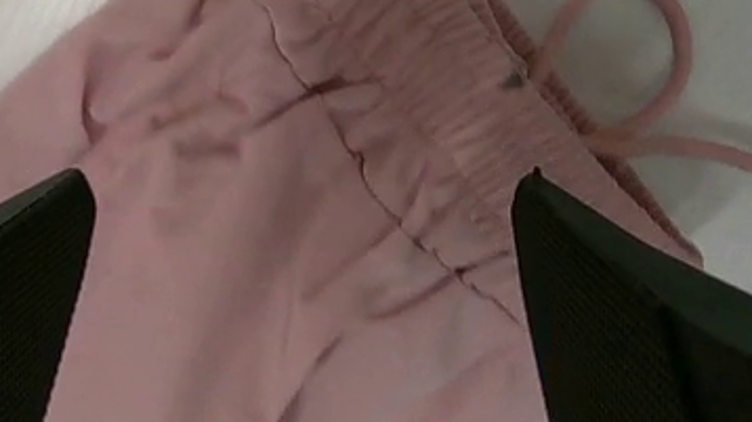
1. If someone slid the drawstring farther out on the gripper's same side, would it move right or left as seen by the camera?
Right
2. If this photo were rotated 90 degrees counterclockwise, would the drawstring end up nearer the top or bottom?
Top
